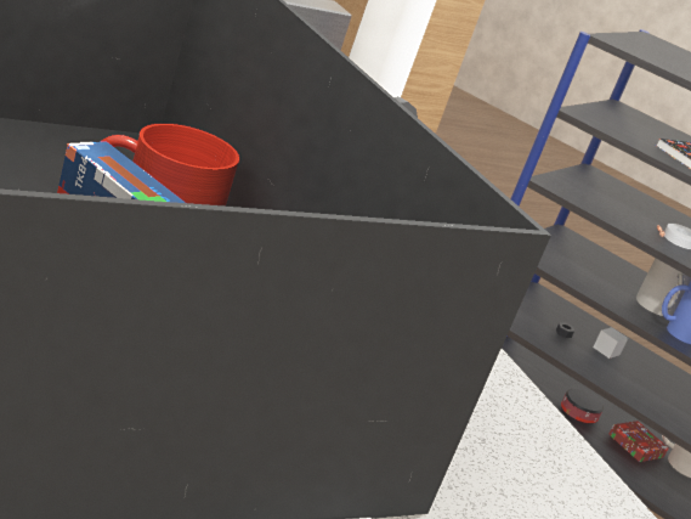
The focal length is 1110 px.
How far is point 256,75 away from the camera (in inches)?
39.43

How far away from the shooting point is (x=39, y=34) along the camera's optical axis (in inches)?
42.58

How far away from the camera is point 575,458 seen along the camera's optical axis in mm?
883

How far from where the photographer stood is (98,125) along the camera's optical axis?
1160 mm

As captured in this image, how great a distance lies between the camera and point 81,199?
0.52 metres

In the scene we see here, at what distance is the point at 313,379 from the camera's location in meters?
0.64

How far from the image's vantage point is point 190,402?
0.61 metres

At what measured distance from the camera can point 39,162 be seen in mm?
1046

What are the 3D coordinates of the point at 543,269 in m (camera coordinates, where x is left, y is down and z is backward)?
(-0.396, 0.019, -2.228)

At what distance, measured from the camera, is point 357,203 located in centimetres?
84.5

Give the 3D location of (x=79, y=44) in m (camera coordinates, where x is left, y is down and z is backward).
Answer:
(0.266, -0.215, -1.105)

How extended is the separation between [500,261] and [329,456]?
15.9 centimetres

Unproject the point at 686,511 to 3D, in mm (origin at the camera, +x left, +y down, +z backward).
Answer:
(-667, 491, -2181)
